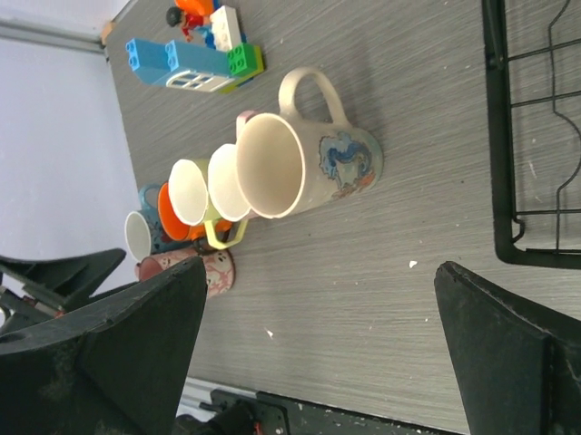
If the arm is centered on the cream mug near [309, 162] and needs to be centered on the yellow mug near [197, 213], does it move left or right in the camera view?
Left
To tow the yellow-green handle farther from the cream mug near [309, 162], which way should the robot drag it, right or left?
Left
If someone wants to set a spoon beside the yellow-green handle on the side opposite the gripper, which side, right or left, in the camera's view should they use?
Left
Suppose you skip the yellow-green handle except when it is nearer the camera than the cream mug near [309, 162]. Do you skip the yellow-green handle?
Yes
